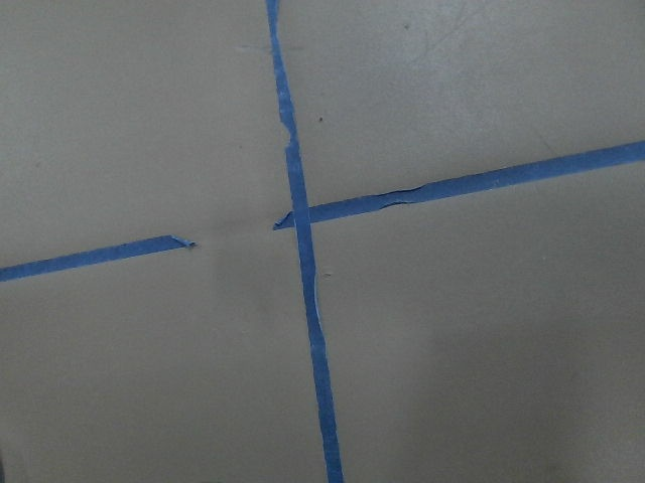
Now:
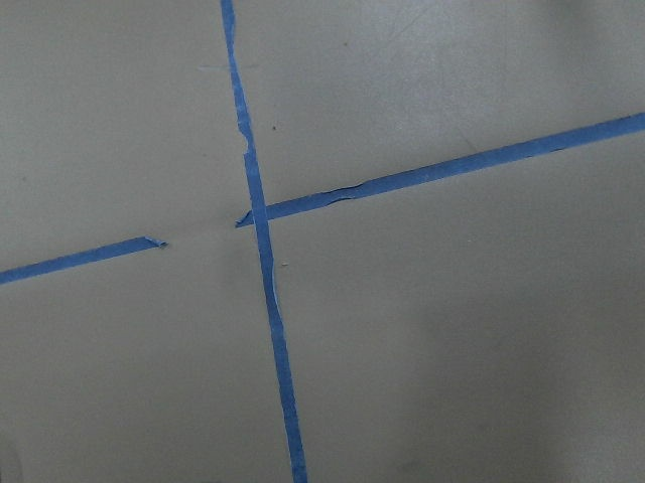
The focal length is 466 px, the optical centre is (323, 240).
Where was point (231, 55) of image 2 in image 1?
[273, 35]
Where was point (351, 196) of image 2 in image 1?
[407, 200]
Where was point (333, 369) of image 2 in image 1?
[380, 395]
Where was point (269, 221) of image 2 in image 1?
[312, 225]
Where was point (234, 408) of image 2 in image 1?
[266, 430]
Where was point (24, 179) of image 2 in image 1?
[38, 165]
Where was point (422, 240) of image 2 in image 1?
[489, 255]
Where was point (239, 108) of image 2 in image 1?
[281, 95]
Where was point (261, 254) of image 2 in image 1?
[302, 260]
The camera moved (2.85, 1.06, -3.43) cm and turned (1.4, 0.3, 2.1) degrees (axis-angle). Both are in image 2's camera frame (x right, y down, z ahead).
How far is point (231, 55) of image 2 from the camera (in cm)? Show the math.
Same point in image 1: (273, 35)
Lens distortion: small
Corrected for the turn = (273, 35) rotated by (-1.4, -0.3, -2.1) degrees = (264, 50)
Disparity in x = 264 − 231 = 33 px
Pixels from centre = 264 − 323 = -59 px
Depth = (focal length × move right − pixels from centre × move ahead) ÷ disparity = (466 × 2.85 − (-59) × (-3.43)) ÷ 33 = (1328.1 − 202.37) ÷ 33 = 1125.73 ÷ 33 = 34.1 cm
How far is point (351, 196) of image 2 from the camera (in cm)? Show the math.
Same point in image 1: (407, 200)
Lens distortion: small
Corrected for the turn = (407, 200) rotated by (-1.4, -0.3, -2.1) degrees = (403, 208)
Disparity in x = 403 − 351 = 52 px
Pixels from centre = 403 − 323 = 80 px
Depth = (focal length × move right − pixels from centre × move ahead) ÷ disparity = (466 × 2.85 − 80 × (-3.43)) ÷ 52 = (1328.1 − (-274.4)) ÷ 52 = 1602.5 ÷ 52 = 30.8 cm
